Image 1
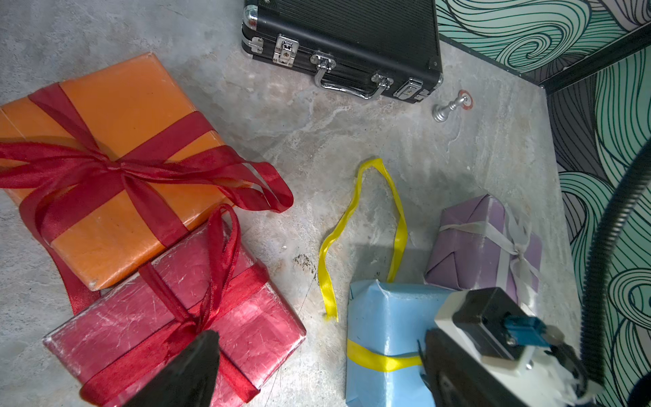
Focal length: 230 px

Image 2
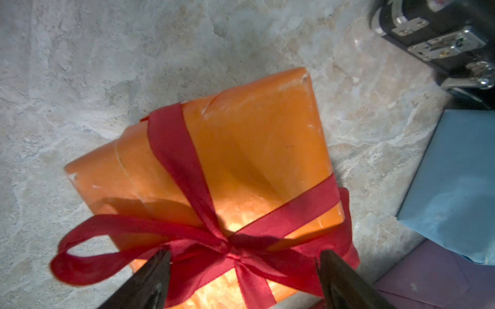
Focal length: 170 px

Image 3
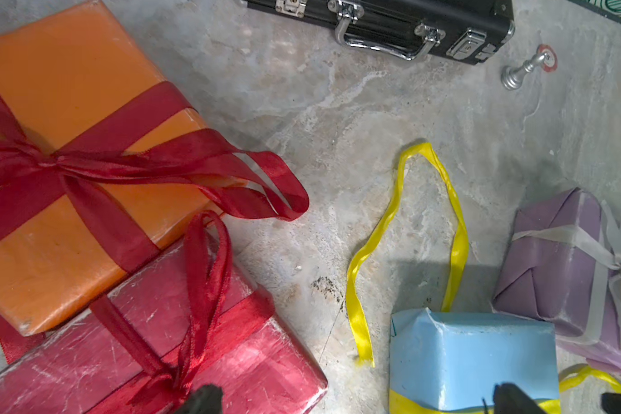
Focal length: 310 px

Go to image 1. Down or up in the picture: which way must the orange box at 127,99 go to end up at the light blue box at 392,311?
down
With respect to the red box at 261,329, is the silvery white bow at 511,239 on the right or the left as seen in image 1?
right
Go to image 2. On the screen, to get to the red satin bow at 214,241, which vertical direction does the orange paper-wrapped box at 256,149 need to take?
down
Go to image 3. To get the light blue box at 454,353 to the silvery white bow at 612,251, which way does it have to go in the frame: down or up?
up
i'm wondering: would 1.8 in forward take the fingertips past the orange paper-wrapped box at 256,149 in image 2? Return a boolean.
True
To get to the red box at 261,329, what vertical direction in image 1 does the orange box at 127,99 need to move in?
down
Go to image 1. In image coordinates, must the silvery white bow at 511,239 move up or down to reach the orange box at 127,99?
up
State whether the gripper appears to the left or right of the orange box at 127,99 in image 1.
right
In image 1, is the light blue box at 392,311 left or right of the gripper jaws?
right
